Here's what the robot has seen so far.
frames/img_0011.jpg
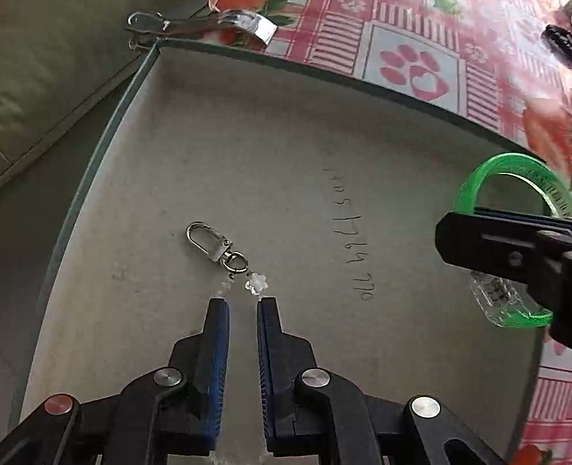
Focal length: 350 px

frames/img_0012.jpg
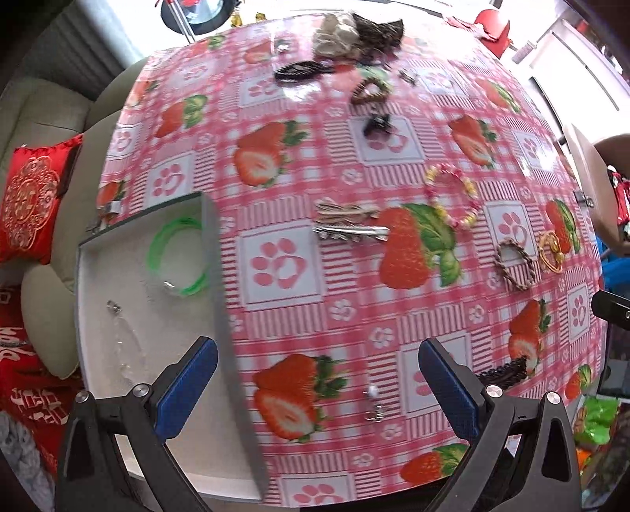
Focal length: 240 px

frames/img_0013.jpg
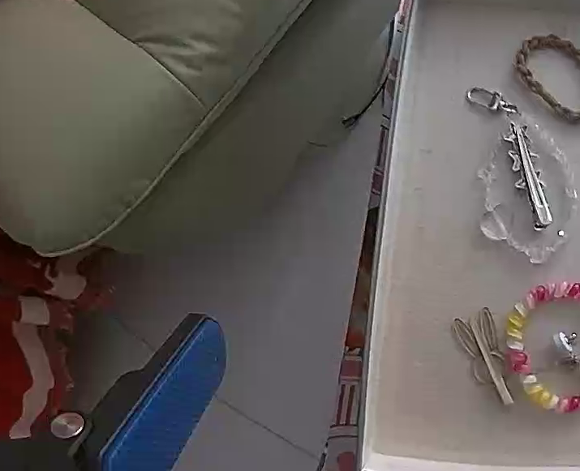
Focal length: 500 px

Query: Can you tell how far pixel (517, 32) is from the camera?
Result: Roughly 26.4 cm from the viewpoint.
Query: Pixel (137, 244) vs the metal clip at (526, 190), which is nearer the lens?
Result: The nearer one is the metal clip at (526, 190).
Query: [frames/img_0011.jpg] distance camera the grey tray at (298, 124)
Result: 16.9 cm from the camera.
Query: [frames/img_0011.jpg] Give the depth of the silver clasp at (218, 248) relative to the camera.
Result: Around 15.0 cm.
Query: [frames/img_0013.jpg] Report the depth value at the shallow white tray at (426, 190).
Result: Looks like 27.1 cm.
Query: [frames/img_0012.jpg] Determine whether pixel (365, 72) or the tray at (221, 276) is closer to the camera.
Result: The tray at (221, 276), I think.
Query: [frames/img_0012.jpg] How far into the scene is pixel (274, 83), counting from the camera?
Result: 25.4 cm, roughly.
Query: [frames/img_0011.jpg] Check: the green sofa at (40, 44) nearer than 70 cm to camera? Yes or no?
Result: yes
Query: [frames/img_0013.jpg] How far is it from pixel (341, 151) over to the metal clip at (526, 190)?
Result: 68.2 cm
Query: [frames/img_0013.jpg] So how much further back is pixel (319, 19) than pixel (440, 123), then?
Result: Estimated 31.7 cm.
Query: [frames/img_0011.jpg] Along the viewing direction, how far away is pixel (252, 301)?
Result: 14.6 cm.
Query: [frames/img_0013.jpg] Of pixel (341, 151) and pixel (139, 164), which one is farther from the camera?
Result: Farther: pixel (341, 151)
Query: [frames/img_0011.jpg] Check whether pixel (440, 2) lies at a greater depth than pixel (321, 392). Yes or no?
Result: yes
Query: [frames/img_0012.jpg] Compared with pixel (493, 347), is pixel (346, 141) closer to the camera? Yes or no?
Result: no
